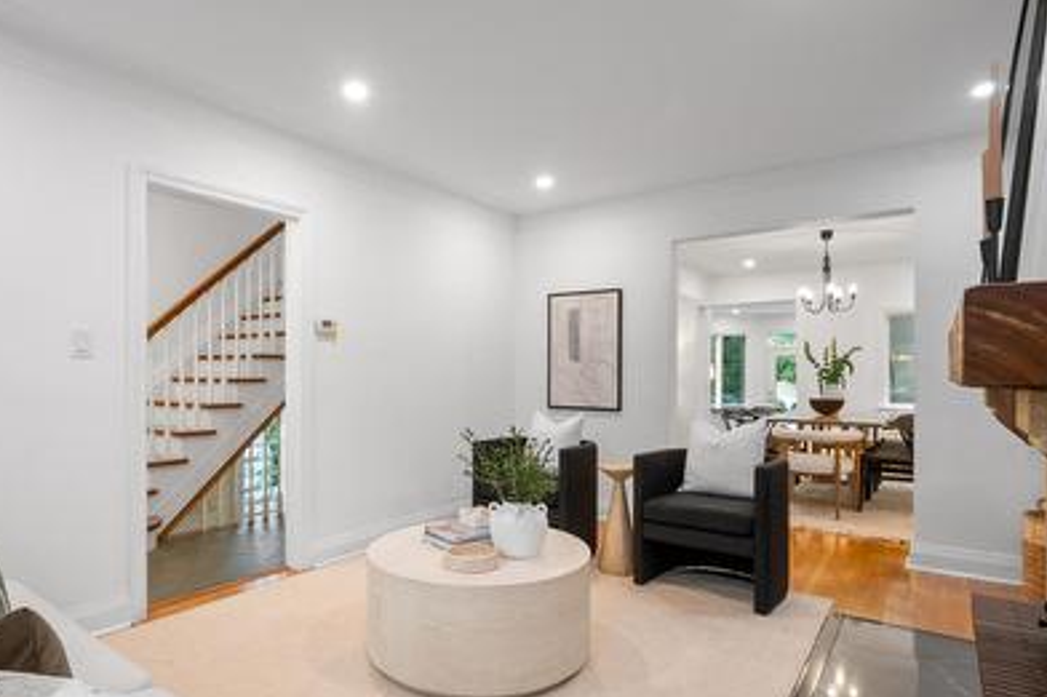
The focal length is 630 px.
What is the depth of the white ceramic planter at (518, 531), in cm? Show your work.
Endpoints: (488, 526), (548, 526)
Actual span: about 23.6 cm
Apparent span = 548 - 488 = 60 px
Depth = focal length * actual span / apparent span = 630 * 23.6 / 60 = 247.8 cm
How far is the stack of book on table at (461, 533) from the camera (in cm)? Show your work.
Endpoints: (423, 536), (488, 528)
Actual span: about 26.6 cm
Apparent span = sqrt((488 - 423)^2 + (536 - 528)^2) = 65 px
Depth = focal length * actual span / apparent span = 630 * 26.6 / 65 = 257.8 cm
